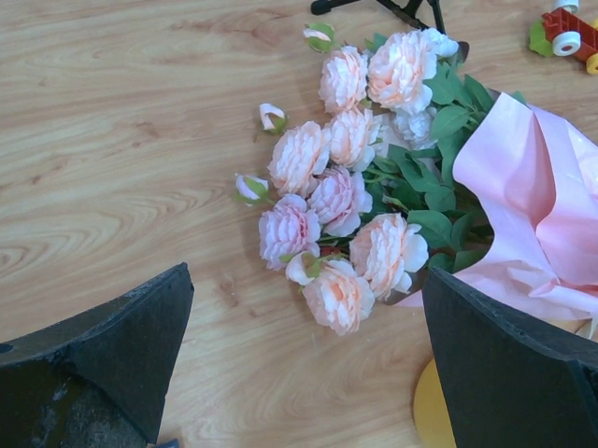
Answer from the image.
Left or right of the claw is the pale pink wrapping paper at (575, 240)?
right
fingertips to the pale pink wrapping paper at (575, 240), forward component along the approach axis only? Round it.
17 cm
